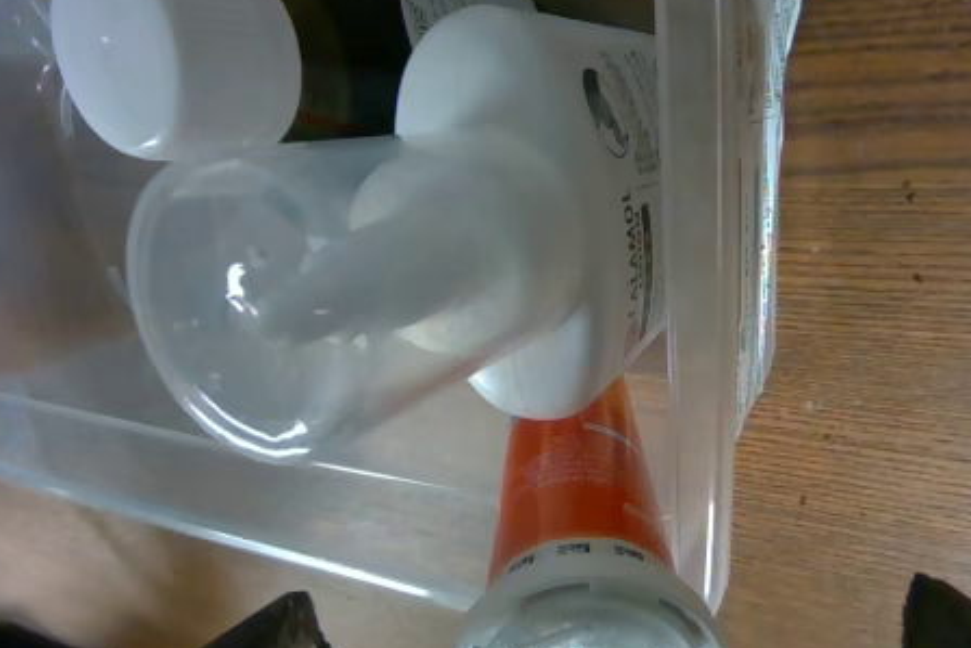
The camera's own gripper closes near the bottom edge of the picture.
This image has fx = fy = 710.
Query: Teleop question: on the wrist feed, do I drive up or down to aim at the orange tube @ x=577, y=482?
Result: up
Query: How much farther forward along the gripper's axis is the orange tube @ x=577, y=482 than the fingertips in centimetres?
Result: 1.7 centimetres
